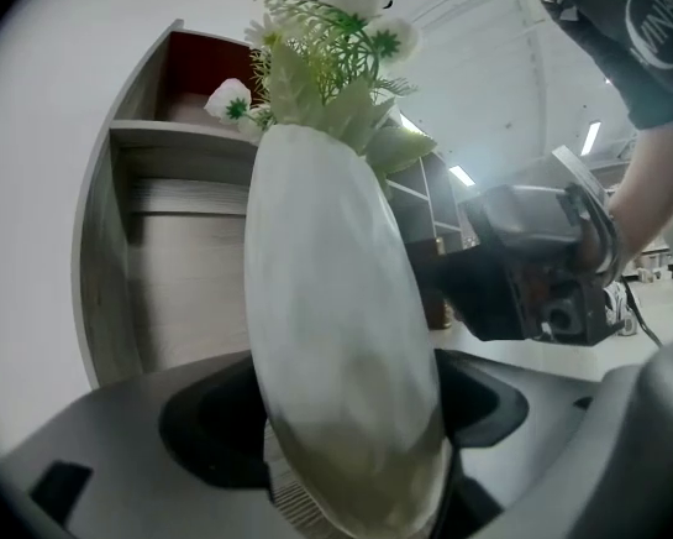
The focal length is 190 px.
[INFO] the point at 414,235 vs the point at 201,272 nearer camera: the point at 201,272
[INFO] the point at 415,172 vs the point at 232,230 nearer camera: the point at 232,230
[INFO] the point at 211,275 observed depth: 10.5 in
